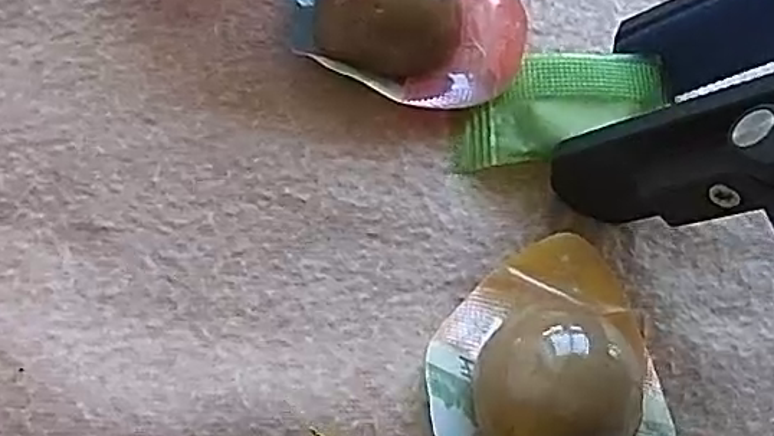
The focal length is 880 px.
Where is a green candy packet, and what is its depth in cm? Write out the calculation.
Position in the image: (558, 97)
Edge pixels: (453, 145), (645, 57)
Apparent size = √((645 - 453)² + (145 - 57)²) = 211 px
Physical size ≈ 4.0 cm
Depth = focal length · physical size / apparent size = 880 · 4.0 / 211 = 16.7 cm
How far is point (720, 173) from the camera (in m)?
0.119
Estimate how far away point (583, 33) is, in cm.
17.4
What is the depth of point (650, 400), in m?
0.132
